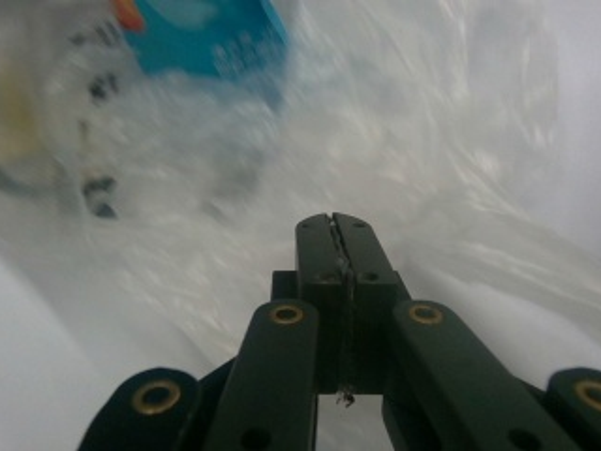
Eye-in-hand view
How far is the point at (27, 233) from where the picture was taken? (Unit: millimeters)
The point at (27, 233) sits about 164mm away.

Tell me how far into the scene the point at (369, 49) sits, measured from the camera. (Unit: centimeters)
I'd say 17.2cm.

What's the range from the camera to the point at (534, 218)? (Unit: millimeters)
133mm, roughly.

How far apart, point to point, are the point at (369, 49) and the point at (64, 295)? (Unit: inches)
approx 6.0in

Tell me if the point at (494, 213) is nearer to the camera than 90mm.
no

